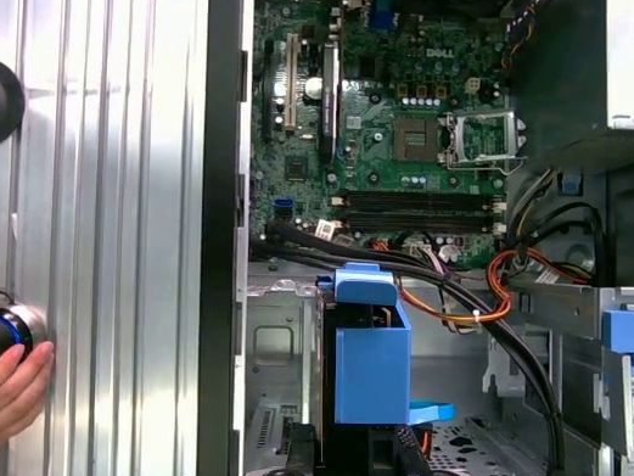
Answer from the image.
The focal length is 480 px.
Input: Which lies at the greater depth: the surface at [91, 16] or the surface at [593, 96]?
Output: the surface at [91, 16]
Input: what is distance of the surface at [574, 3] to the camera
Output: 0.355 meters
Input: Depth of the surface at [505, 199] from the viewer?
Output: 0.439 meters
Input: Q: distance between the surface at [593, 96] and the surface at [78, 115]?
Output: 0.434 meters
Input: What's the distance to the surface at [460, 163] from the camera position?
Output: 0.447 meters
